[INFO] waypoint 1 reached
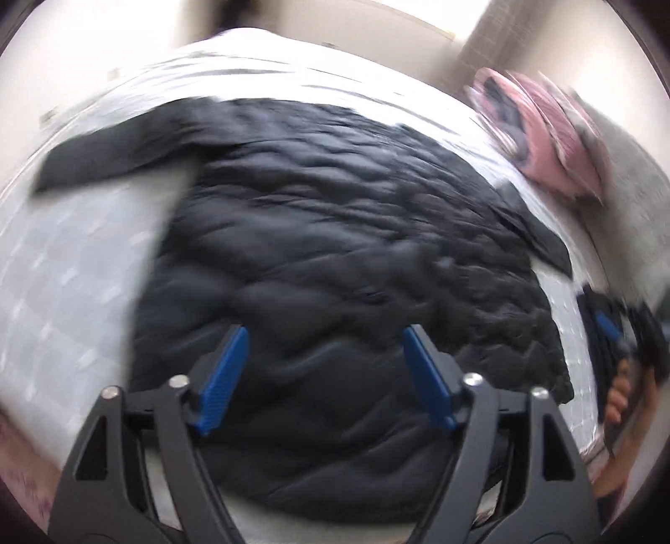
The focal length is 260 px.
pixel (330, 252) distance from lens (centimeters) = 24.6
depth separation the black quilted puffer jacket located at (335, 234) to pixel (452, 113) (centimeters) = 64.2
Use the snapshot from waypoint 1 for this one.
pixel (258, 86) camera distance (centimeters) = 51.3
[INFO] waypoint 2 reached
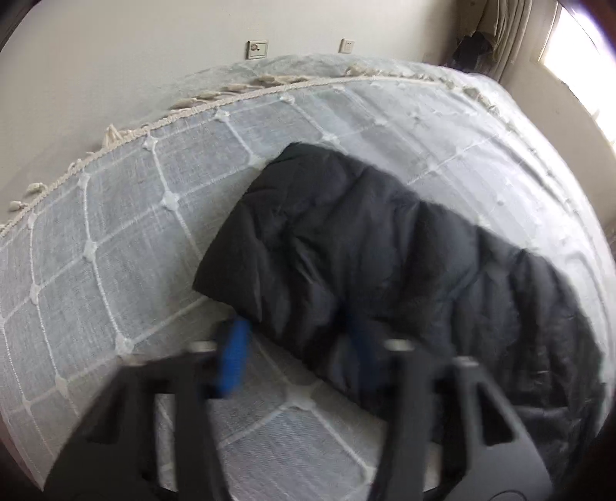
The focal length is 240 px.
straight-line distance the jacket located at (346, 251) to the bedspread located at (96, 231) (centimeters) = 16.6
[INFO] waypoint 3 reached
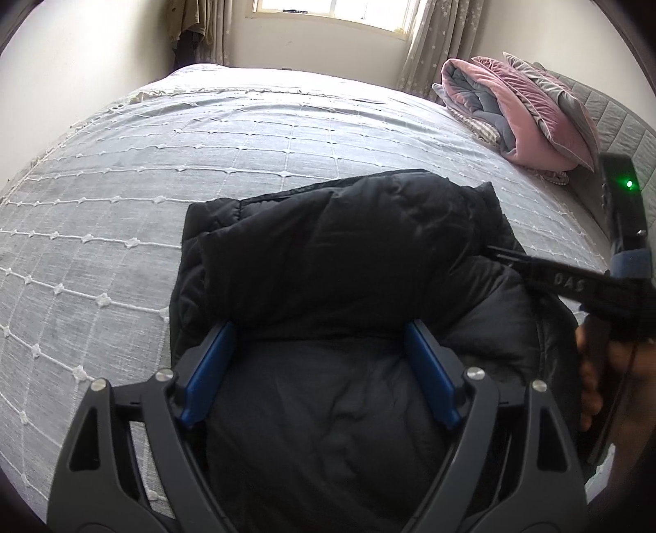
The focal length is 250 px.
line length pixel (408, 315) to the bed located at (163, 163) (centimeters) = 39.7
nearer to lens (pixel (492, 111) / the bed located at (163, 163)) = bed located at (163, 163)
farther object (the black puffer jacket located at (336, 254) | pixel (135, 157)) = pixel (135, 157)
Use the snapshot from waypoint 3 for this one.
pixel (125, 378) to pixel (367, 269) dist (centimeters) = 19.2
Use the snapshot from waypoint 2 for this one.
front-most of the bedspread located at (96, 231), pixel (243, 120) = bedspread located at (96, 231)
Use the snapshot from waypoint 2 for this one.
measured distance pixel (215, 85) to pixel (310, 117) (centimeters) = 12.1
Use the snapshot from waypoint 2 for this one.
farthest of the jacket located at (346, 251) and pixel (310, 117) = pixel (310, 117)
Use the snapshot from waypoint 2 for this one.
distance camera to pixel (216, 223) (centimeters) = 13.7
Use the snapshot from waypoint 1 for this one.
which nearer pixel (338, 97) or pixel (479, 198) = pixel (479, 198)
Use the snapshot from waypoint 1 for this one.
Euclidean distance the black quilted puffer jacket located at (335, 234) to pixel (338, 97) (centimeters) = 53.1
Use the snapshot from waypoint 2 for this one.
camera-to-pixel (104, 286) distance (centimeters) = 10.7
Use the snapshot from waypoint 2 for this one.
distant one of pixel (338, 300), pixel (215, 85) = pixel (215, 85)
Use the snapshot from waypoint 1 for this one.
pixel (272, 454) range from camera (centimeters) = 15.1
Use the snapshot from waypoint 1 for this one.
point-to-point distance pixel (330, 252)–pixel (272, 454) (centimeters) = 18.3
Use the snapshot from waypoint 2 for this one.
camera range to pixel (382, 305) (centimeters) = 12.0
